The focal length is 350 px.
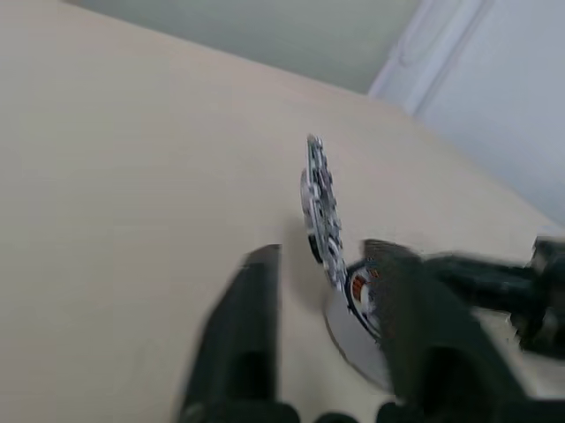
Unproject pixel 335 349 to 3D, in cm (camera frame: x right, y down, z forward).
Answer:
(3.0, 7.9, 19.9)

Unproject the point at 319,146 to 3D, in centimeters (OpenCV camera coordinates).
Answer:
(2.0, -3.8, 19.9)

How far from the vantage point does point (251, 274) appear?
87 mm

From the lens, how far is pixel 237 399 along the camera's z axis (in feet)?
0.23

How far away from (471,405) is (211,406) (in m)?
0.05

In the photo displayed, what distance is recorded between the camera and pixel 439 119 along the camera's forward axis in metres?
0.99

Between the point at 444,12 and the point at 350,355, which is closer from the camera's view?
the point at 350,355

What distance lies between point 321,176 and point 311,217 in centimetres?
2.8

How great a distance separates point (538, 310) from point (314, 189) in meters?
0.15

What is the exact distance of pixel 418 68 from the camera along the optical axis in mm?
1037

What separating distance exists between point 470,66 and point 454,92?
73mm

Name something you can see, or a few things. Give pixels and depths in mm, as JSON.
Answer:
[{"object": "lid", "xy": [320, 199], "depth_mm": 186}]

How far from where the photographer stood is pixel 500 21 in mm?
869

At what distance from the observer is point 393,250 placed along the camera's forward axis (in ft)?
0.34

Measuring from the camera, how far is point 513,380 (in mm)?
70

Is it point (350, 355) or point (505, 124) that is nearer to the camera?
point (350, 355)

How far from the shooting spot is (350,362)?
19.1 centimetres
